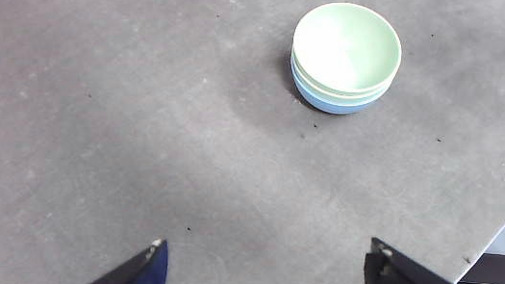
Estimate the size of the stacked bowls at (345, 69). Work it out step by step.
Actual size ≈ 16.3 cm
Edge pixels: (345, 3), (345, 114)
Size in the image = 114 - 3 = 111 px
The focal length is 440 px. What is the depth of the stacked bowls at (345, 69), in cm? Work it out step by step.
Distance = focal length · actual size / size in the image = 440 · 16.3 / 111 = 64.6 cm
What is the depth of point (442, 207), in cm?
55.6
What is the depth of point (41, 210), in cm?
53.3
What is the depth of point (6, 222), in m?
0.524
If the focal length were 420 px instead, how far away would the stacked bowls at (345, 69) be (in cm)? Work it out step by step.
Distance = focal length · actual size / size in the image = 420 · 16.3 / 111 = 61.7 cm
